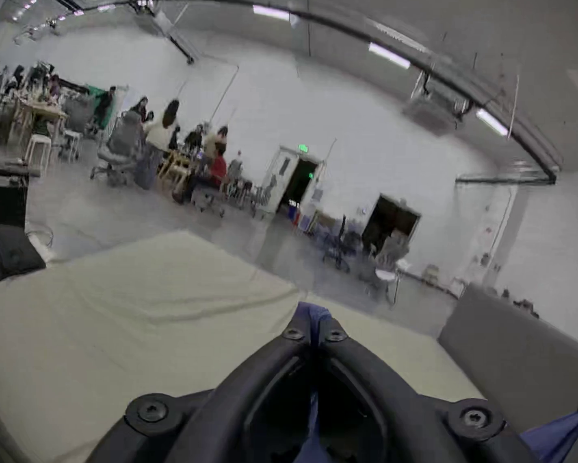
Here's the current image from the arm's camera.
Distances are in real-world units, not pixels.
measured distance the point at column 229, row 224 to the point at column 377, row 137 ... 5.36 m.
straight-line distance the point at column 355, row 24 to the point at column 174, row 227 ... 5.75 m.
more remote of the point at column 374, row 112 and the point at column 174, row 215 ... The point at column 374, row 112.
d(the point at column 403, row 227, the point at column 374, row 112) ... 3.88 m.
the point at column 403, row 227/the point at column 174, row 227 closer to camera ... The point at column 174, row 227.
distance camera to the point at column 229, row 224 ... 4.15 m.
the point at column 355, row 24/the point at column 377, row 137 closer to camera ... The point at column 355, row 24.
